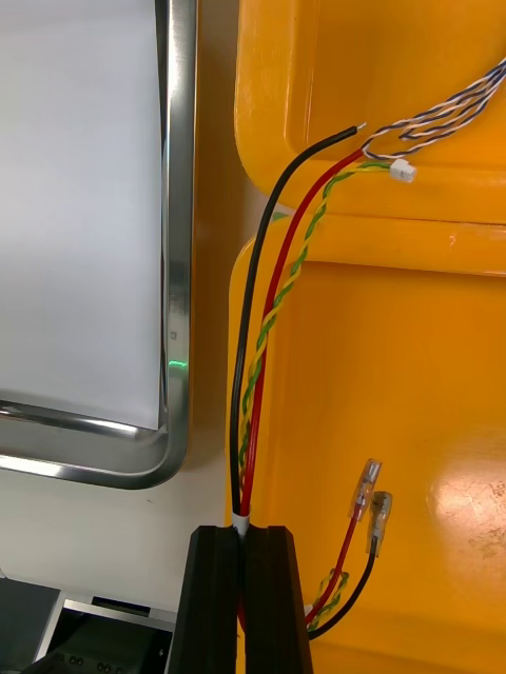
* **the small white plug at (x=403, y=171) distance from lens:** 11.6 centimeters.
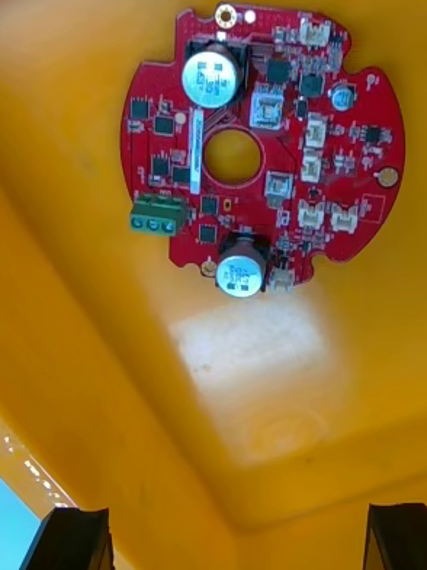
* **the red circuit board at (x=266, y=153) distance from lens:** 17.8 centimeters.
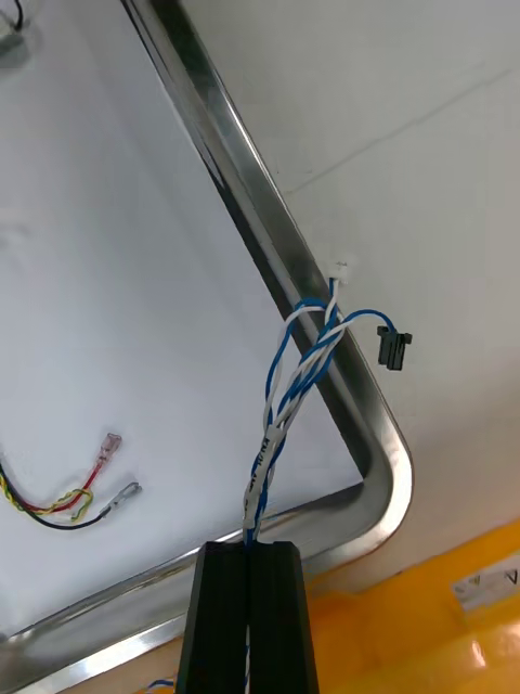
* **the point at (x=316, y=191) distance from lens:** 20.2 centimeters.
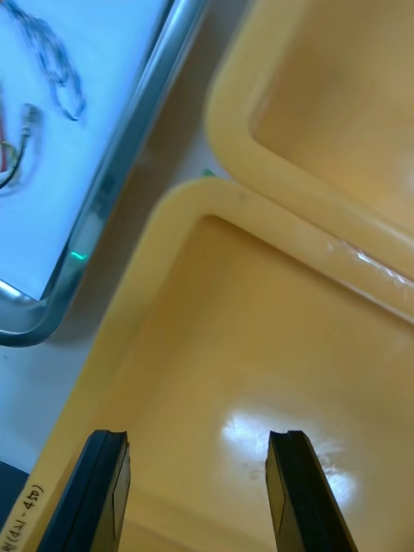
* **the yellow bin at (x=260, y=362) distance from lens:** 22.8 centimeters.
